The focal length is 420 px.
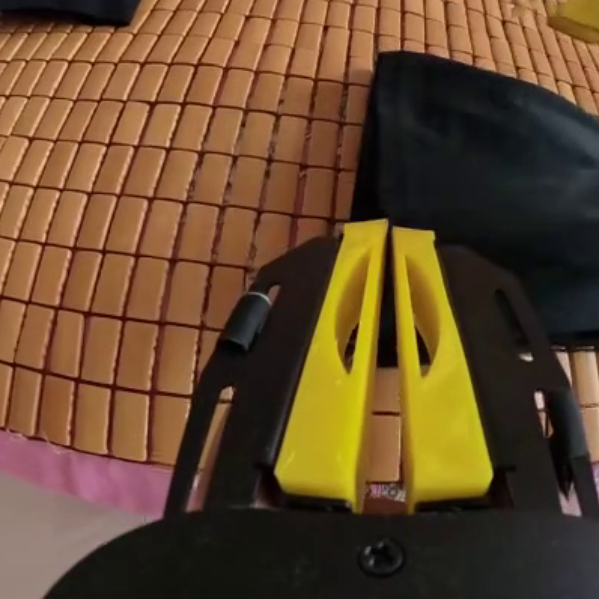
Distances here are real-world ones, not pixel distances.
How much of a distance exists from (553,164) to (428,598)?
336 millimetres

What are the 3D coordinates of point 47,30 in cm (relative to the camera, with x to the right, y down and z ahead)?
(-26.4, -24.1, 33.0)

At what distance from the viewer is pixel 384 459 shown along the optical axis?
0.758 feet

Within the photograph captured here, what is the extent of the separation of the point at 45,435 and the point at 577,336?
0.356m

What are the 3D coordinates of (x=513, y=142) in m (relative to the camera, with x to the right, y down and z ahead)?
(0.166, -0.122, 0.286)

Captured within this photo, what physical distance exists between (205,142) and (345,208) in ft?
0.375

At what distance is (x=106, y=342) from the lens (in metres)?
0.256

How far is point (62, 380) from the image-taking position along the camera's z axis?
0.249 metres

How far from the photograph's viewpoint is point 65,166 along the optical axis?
0.289 meters

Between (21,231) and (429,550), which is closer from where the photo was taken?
(429,550)

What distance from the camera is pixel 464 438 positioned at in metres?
0.068

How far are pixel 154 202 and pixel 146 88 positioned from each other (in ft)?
0.350

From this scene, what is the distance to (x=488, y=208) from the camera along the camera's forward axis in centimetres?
27.4

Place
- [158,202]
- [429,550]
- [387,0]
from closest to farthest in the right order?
1. [429,550]
2. [158,202]
3. [387,0]

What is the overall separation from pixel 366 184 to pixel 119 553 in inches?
10.40

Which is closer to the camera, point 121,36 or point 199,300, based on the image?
point 199,300

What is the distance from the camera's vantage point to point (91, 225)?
10.90 inches

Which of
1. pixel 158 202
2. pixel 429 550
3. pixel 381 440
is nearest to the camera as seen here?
pixel 429 550

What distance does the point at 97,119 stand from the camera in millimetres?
300

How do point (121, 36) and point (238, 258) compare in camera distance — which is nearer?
point (238, 258)

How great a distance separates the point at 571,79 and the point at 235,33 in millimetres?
349

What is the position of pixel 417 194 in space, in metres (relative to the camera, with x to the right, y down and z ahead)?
(0.080, -0.071, 0.276)

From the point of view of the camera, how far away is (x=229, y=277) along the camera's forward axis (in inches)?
10.59
